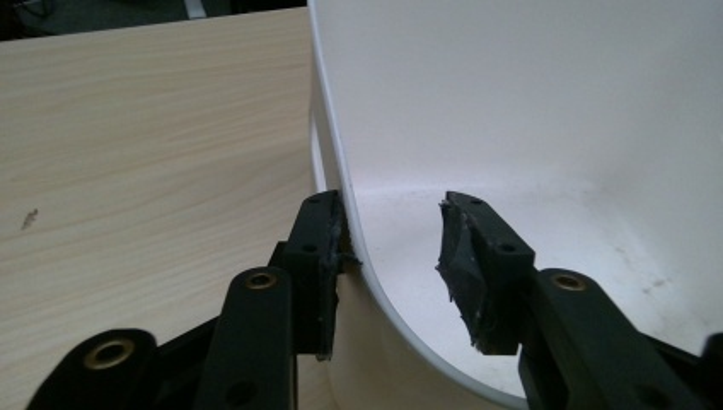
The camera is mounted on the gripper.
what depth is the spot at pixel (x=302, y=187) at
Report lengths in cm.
27.6 cm.
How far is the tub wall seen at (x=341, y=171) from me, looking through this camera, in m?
0.107 m.
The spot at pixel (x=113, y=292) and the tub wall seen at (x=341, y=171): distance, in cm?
18.0 cm.
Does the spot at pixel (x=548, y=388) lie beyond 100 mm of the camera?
No.
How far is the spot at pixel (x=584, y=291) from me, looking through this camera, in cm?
6.8 cm.
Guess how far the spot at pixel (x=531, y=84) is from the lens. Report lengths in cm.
25.8 cm.
